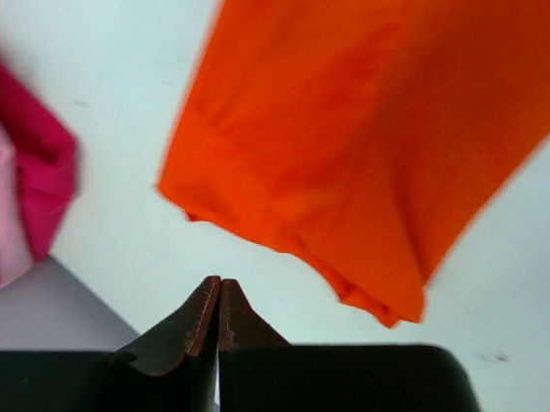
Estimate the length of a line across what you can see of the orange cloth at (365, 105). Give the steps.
True size ~ 19.2 cm
Opposite edges: (216, 23), (503, 181)
Size in the image = sqrt((503 - 216)**2 + (181 - 23)**2) = 328 px
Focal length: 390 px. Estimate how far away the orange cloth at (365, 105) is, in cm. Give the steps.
Distance = focal length * true size / size in the image = 390 * 19.2 / 328 = 22.8 cm
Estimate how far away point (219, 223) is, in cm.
29.8
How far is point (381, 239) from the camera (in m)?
0.254
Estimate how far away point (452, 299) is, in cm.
27.1
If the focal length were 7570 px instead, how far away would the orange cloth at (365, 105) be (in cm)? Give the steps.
Distance = focal length * true size / size in the image = 7570 * 19.2 / 328 = 443.1 cm
